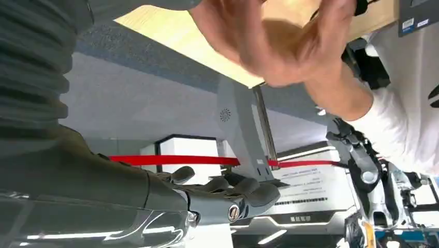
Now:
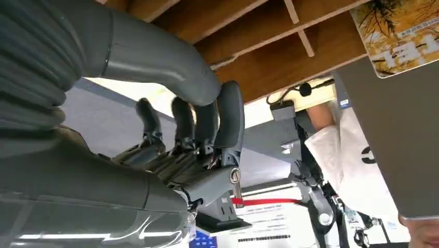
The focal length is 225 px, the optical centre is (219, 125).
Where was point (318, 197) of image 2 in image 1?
[360, 155]
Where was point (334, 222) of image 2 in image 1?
[379, 180]
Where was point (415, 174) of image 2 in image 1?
out of view
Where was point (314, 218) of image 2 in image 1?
[356, 177]
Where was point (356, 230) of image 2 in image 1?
[402, 190]
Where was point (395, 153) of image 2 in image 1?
out of view
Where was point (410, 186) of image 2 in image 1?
out of view
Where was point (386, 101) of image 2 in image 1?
out of view
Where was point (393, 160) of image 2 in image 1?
out of view
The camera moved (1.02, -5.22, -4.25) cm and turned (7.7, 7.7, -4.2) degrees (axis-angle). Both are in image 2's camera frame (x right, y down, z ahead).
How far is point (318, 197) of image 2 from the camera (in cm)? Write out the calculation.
Same point in image 1: (360, 155)
Lens distortion: small
Without the rotation = (360, 155) rotated by (-7.7, -7.7, 4.2) degrees = (321, 192)
Shift in y = 192 - 197 = -5 px, too small to triangulate
Depth ~ 172.6 cm
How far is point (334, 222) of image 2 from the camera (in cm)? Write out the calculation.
Same point in image 1: (379, 180)
Lens distortion: small
Without the rotation = (379, 180) rotated by (-7.7, -7.7, 4.2) degrees = (338, 218)
Shift in x = 338 - 334 = 4 px, too small to triangulate
Depth ~ 166.3 cm
